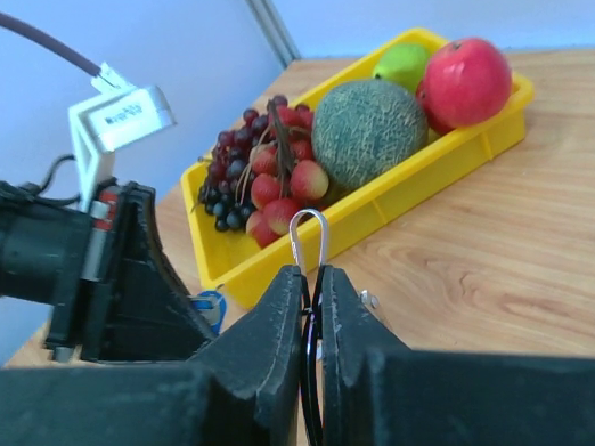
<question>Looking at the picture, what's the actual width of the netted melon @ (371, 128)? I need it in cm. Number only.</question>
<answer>11</answer>
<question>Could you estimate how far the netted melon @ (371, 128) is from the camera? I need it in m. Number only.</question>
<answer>0.46</answer>
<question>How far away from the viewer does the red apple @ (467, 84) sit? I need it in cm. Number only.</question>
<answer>42</answer>
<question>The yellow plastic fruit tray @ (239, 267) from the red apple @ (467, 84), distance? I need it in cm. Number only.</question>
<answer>26</answer>
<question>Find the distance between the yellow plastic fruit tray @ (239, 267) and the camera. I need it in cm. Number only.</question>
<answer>47</answer>
